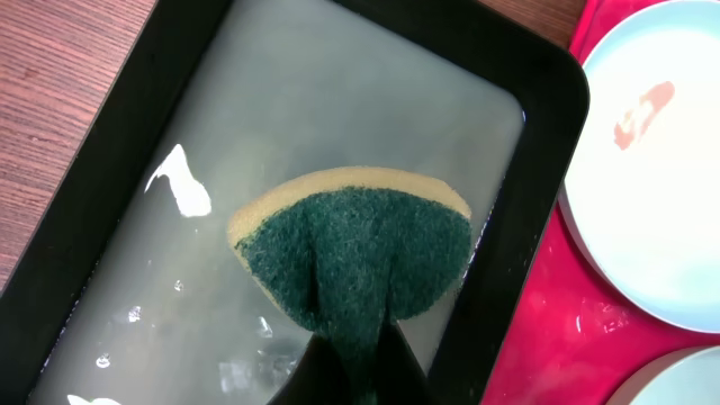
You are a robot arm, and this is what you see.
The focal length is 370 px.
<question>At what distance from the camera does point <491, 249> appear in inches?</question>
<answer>7.3 inches</answer>
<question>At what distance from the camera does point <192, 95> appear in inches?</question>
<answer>7.1 inches</answer>
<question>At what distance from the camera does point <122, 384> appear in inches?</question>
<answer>6.6 inches</answer>
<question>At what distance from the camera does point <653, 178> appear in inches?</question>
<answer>8.5 inches</answer>
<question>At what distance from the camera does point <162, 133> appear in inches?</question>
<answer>6.9 inches</answer>
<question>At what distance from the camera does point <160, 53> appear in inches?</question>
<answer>6.0 inches</answer>
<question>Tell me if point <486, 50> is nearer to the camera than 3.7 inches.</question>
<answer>no</answer>
